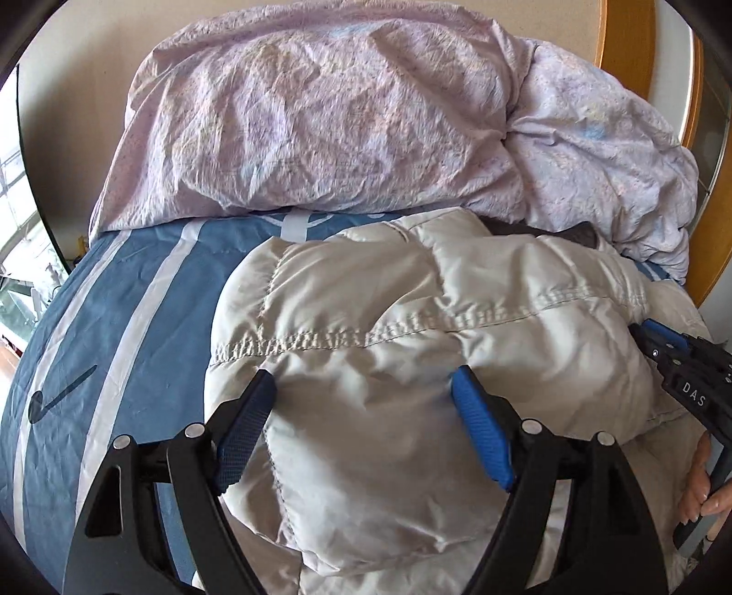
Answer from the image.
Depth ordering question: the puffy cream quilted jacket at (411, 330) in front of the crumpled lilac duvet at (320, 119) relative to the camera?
Yes
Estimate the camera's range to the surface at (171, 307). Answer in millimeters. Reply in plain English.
From the viewpoint of this photo, the surface at (171, 307) is 202 mm away.
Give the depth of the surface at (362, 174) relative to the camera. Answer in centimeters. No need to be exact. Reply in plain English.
The depth of the surface at (362, 174) is 26 cm.
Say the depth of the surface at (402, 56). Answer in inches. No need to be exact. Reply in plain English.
The camera sees the surface at (402, 56) at a depth of 9 in.
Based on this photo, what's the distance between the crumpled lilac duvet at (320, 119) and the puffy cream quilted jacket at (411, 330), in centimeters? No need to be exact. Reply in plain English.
Measured in 3D, the distance from the crumpled lilac duvet at (320, 119) to the puffy cream quilted jacket at (411, 330) is 23 cm.
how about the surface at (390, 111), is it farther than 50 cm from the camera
No
